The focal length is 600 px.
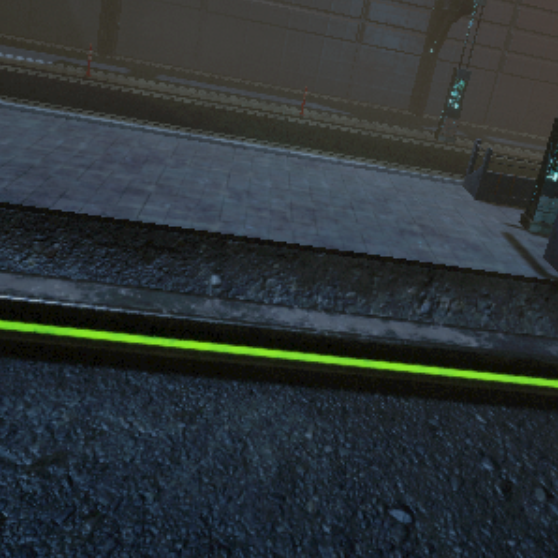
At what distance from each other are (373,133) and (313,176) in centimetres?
595

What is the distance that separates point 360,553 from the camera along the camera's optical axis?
647 centimetres

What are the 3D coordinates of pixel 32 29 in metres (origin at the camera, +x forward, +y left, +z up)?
(21.96, 8.99, 9.28)

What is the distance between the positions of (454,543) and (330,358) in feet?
9.37

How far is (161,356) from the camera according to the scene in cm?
841

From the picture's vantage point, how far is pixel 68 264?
9544mm

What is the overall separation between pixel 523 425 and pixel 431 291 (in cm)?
256

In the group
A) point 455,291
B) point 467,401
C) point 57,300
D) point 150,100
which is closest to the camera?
point 57,300

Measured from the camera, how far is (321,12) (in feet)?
70.6

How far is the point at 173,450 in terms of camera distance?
7306 millimetres

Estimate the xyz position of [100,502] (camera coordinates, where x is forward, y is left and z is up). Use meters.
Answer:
(6.62, 1.64, -2.03)

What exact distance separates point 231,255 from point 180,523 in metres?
4.27

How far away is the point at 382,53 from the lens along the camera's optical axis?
73.0 feet

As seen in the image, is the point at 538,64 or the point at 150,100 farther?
the point at 538,64

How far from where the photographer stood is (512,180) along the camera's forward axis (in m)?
13.6

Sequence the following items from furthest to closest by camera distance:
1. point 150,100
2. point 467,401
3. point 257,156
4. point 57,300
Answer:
point 150,100, point 257,156, point 467,401, point 57,300

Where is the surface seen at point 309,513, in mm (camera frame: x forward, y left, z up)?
(6799, -378, -2306)

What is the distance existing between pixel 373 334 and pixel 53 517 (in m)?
4.20

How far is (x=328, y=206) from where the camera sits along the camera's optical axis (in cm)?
1169

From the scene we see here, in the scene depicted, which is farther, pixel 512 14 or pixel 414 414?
pixel 512 14

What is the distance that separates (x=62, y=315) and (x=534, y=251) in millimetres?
8368

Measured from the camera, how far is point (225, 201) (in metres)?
11.0
